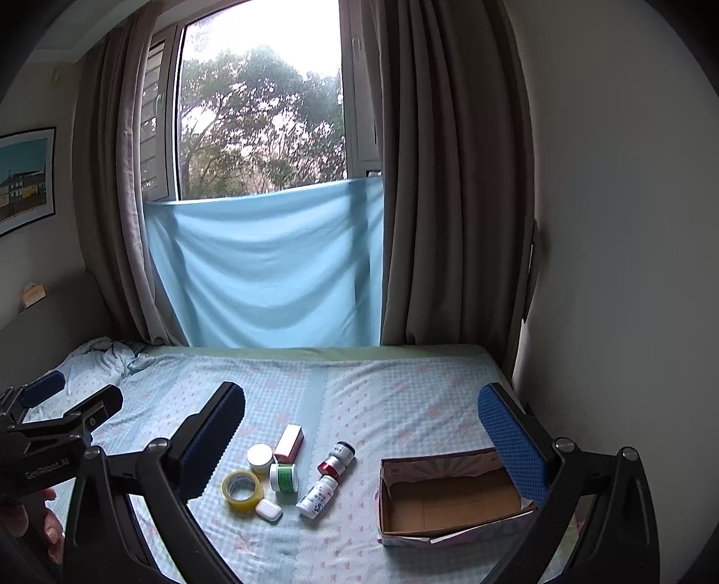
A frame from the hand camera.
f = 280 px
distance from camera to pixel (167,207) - 1.05 m.
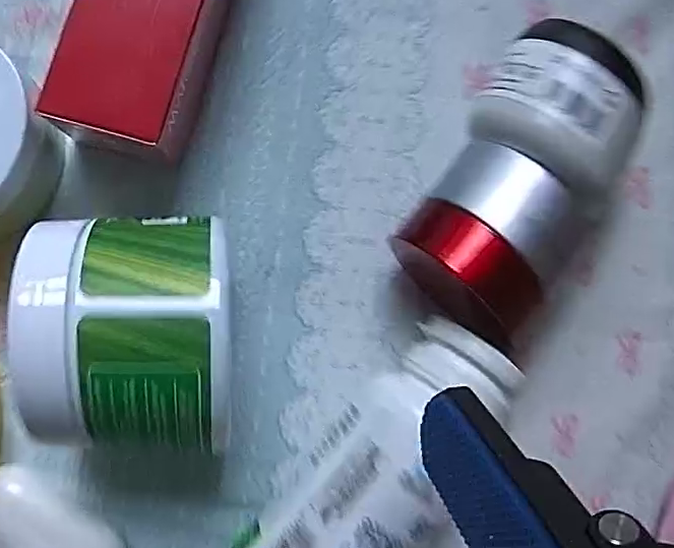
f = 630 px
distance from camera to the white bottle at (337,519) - 0.17 m.
